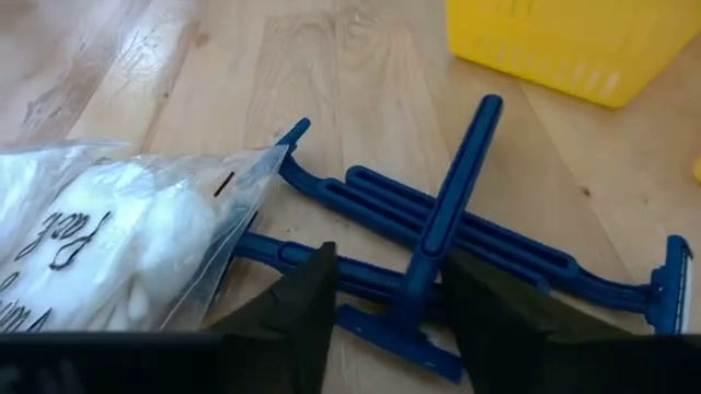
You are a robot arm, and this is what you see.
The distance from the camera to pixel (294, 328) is 0.061 metres.
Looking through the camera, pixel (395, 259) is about 0.106 metres away.
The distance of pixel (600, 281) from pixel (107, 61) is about 0.211 metres.
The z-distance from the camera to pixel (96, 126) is 0.140 metres.
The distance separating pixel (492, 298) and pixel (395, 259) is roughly 0.037 metres.
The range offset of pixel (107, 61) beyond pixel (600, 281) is 0.068 metres.
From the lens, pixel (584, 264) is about 0.103 metres away.
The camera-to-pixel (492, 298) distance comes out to 0.072 metres.
